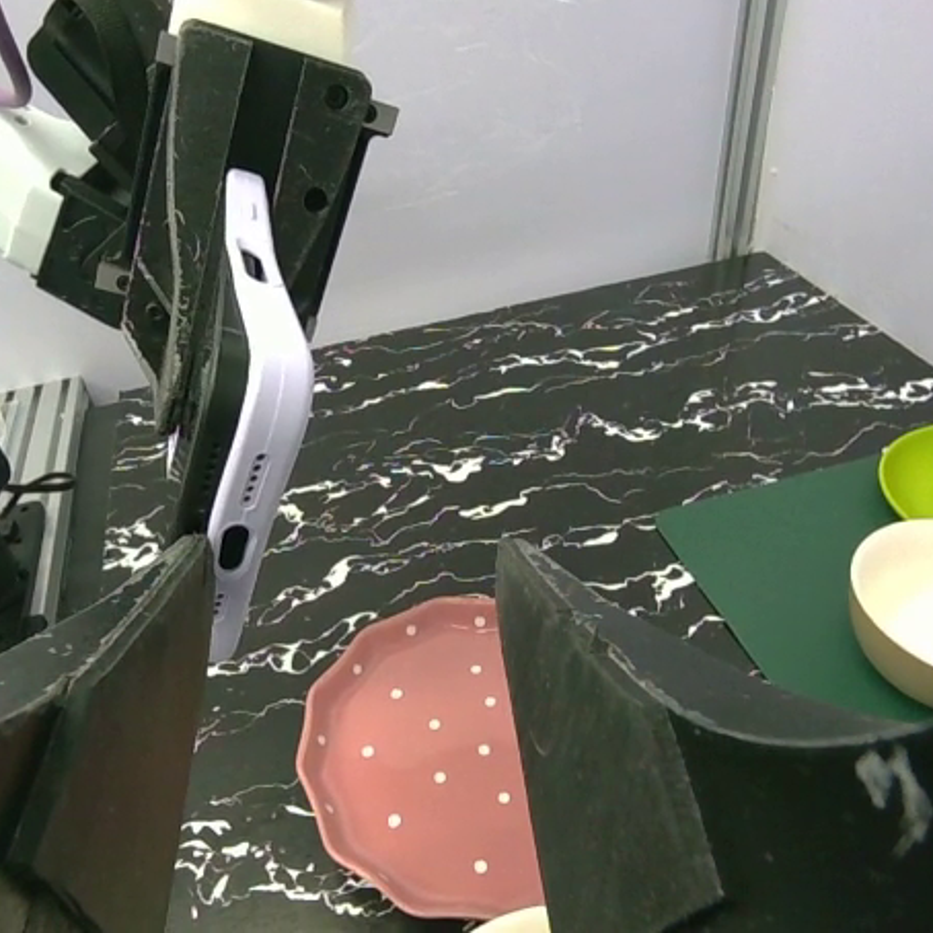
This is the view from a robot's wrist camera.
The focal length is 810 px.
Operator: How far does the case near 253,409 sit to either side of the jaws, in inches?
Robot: To be in line with the case near 253,409, the fingertips should slide 0.7 inches to the left.
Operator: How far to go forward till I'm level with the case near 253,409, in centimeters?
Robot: Measured along the approach axis, the fingertips are short of the case near 253,409 by 1.1 centimeters.
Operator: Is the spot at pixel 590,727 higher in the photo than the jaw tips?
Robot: No.
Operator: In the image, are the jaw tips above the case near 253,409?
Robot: No.
